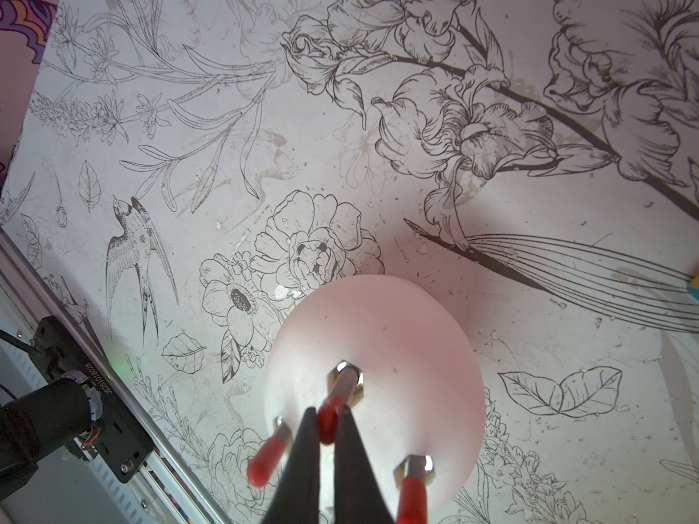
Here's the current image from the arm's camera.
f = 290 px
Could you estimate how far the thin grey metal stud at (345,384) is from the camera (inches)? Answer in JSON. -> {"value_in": 4.5}
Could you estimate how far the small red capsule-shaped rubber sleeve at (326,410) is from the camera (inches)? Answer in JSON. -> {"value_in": 3.7}
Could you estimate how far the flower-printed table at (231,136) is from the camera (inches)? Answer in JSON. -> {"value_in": 9.3}
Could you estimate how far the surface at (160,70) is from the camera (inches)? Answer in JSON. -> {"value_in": 9.6}
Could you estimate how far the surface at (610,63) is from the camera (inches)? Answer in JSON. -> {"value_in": 6.9}
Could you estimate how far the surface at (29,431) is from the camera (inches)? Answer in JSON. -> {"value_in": 10.2}
